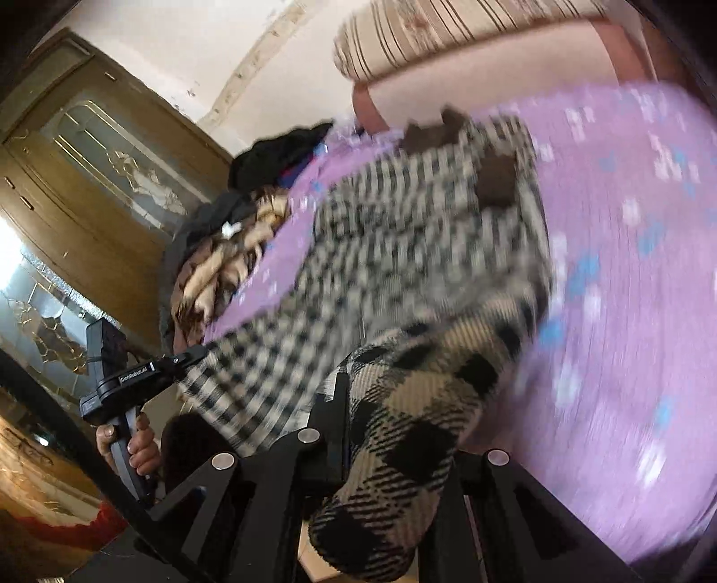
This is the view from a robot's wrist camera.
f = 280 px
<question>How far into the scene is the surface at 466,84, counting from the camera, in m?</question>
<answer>0.427 meters.</answer>
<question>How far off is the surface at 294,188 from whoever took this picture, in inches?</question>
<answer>29.6 inches.</answer>
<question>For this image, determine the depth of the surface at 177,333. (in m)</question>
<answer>0.613 meters.</answer>
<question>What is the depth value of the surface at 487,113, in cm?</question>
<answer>41.2 centimeters.</answer>
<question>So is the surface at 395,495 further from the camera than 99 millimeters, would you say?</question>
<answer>No.</answer>
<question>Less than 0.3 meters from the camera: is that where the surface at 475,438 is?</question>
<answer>Yes.</answer>
